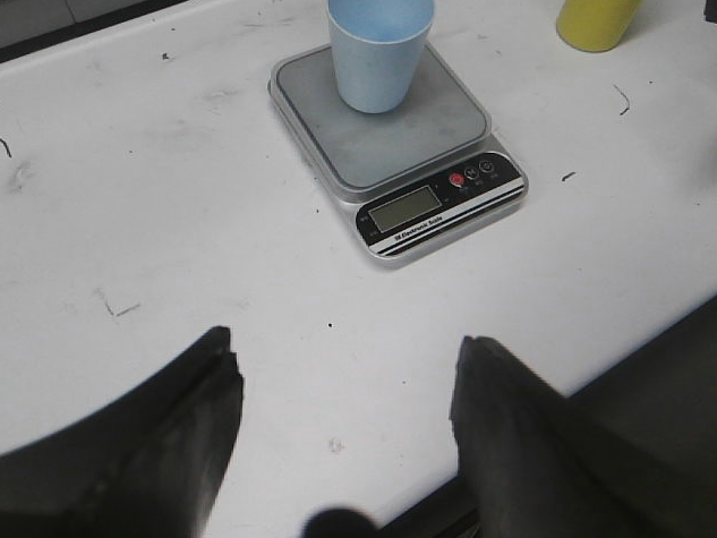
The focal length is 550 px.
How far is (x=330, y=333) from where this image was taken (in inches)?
15.59

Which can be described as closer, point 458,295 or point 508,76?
point 458,295

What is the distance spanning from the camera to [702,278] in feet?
1.414

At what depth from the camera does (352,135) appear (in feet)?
1.408

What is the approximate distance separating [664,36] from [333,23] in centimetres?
38.0

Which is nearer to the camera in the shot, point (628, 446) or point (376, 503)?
point (628, 446)

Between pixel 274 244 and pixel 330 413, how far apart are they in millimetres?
135

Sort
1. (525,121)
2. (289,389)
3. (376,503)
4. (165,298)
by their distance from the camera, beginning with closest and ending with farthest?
(376,503), (289,389), (165,298), (525,121)

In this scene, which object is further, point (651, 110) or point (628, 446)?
point (651, 110)

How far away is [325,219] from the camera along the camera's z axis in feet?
1.435

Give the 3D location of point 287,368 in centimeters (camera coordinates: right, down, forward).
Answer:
(-4.9, 6.8, 38.4)

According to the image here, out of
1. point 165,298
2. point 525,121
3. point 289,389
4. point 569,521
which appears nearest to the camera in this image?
point 569,521

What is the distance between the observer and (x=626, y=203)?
458 millimetres

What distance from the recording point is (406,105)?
1.457 ft

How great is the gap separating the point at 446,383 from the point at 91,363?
24.0 cm

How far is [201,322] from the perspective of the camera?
0.396 meters

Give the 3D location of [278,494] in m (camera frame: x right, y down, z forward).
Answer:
(-0.049, 0.138, 0.349)

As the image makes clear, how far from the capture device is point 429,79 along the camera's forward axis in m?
0.458

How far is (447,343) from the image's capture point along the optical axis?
39.7 cm

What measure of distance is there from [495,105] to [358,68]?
0.168m

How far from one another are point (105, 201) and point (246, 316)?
15.1 centimetres

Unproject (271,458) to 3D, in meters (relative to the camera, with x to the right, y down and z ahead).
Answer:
(-0.055, 0.119, 0.358)

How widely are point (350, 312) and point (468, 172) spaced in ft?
0.478
